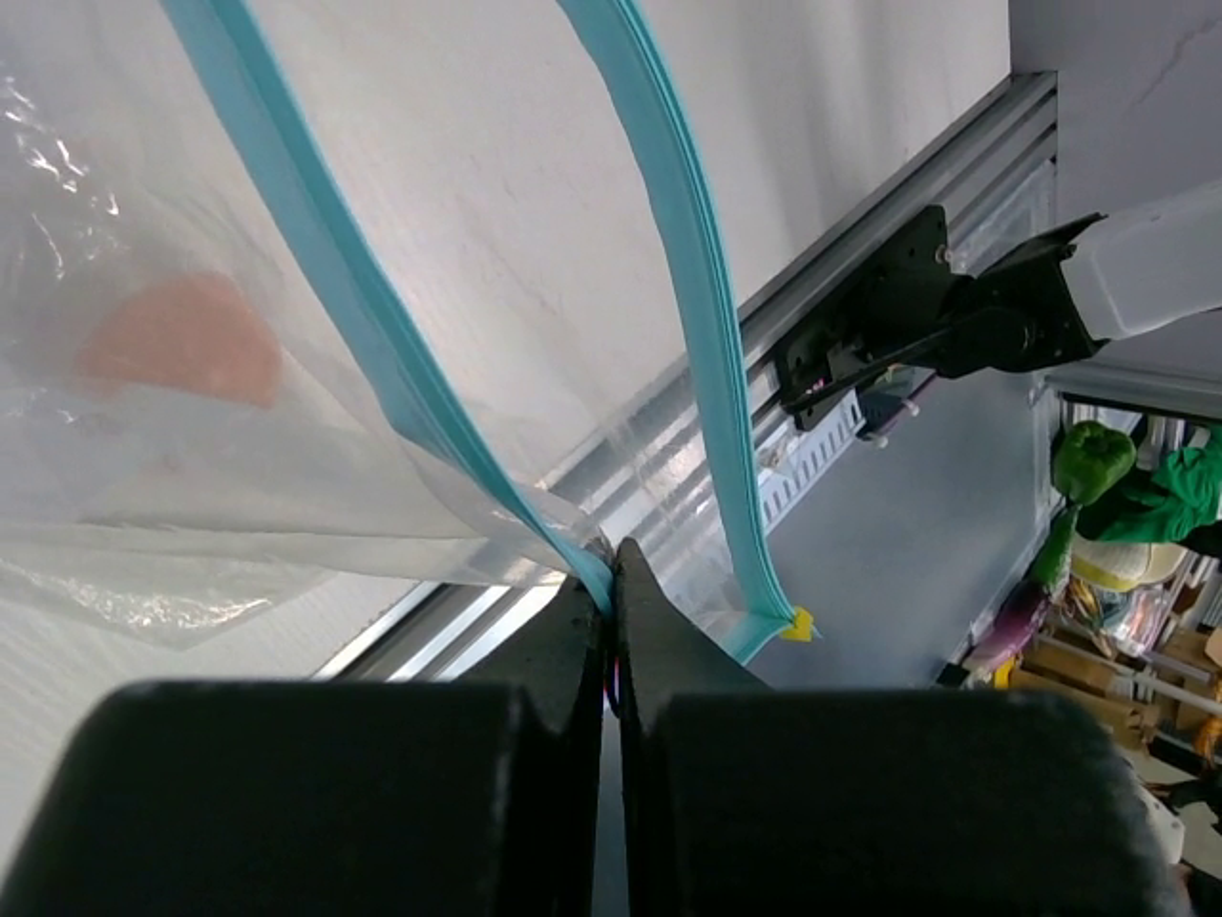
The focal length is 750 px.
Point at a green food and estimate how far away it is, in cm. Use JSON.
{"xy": [1096, 453], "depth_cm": 83.4}
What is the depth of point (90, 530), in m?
0.260
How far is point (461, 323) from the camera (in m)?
0.322
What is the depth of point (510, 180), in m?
0.320
